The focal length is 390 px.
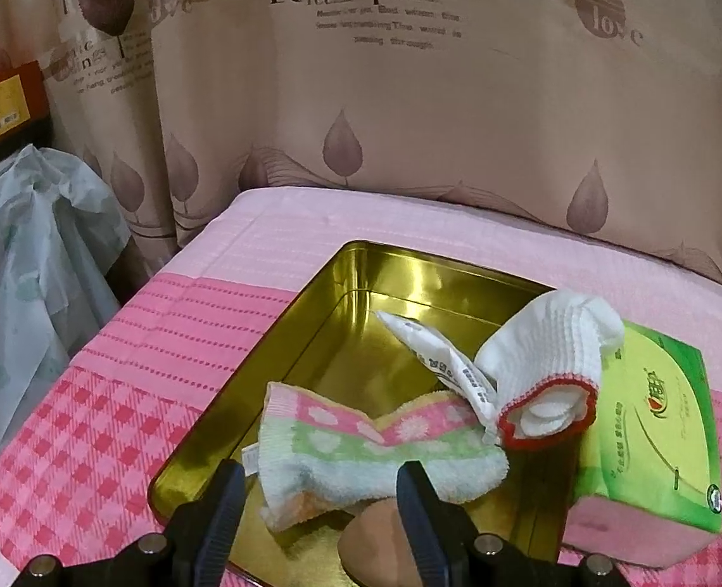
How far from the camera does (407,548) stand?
0.416ft

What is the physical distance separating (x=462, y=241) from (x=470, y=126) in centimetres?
12.8

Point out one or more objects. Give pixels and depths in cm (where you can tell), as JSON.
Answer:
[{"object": "green tissue pack", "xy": [657, 433]}, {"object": "flowered towel", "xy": [365, 452], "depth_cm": 15.6}, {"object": "white sachet", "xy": [443, 358], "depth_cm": 20.1}, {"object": "white rolled sock", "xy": [547, 363], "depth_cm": 16.3}, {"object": "tan sponge", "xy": [375, 553], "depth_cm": 12.8}]

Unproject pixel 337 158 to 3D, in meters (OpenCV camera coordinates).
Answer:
(-0.025, -0.170, 0.466)

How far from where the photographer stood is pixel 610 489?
12.3 cm

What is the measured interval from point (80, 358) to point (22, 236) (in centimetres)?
42.6

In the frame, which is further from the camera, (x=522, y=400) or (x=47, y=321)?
(x=47, y=321)

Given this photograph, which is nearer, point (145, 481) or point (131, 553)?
point (131, 553)

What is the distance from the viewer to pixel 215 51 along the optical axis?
0.387 metres

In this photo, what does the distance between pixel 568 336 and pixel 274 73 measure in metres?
0.441

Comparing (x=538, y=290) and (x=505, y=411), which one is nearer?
(x=505, y=411)

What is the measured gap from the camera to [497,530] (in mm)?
165

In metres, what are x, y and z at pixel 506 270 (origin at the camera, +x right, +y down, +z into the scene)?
(0.139, -0.025, 0.355)

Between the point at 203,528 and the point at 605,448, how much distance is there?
0.162m

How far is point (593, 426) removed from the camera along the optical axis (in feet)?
0.498

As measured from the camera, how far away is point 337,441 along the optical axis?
15.8 centimetres

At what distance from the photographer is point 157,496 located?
137 millimetres

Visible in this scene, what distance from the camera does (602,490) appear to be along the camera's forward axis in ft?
0.406
